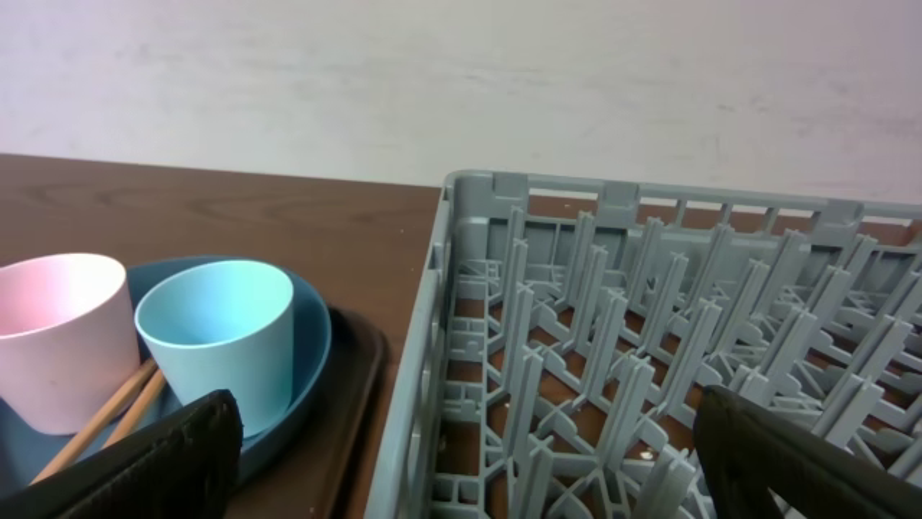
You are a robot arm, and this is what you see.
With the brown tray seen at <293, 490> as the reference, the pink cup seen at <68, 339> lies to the left in the picture.
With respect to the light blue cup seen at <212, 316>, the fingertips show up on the right side of the frame.
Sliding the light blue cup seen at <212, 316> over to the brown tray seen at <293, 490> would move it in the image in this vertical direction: down.
